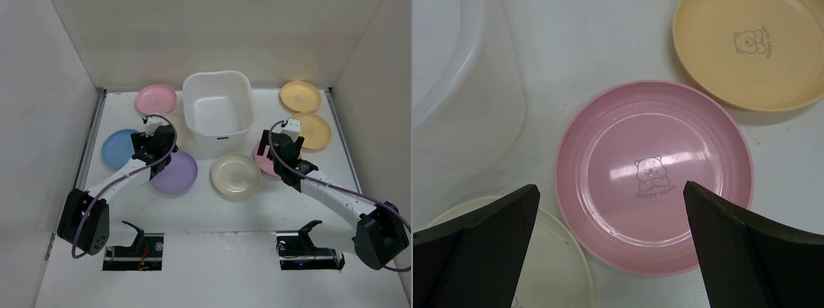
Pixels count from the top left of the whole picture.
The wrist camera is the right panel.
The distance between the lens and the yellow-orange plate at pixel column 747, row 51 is 305 millimeters.
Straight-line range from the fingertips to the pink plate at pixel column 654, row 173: 136 millimeters.
